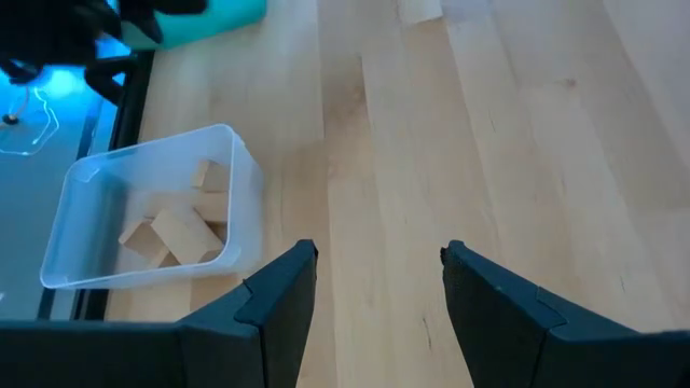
What's the camera's distance to the spot at pixel 428,134? Use a full sentence.
The distance between the lens and the spot at pixel 428,134 is 326 mm.
Need the camera-distance difference: the spot at pixel 138,185 minus the spot at pixel 467,161. Use a full sentence.
From the camera, the spot at pixel 138,185 is more distant than the spot at pixel 467,161 by 79 mm.
From where this photo was taken, how far away is the spot at pixel 436,296? Use a full sentence.
The spot at pixel 436,296 sits 272 mm from the camera.
